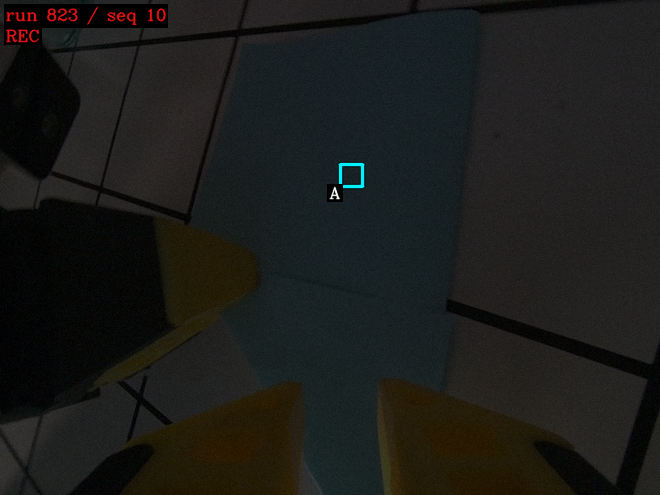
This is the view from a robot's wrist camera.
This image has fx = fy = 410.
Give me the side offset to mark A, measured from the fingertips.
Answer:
Centering the tool tip on mark A calls for a sideways translation of 0.006 m to the right.
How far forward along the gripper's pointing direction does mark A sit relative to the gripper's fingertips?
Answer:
Along the tool axis, mark A sits beyond the tool tip by 0.088 m.
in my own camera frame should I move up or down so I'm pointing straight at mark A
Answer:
To point straight at mark A, the robot's hand shifts in its camera picture up.
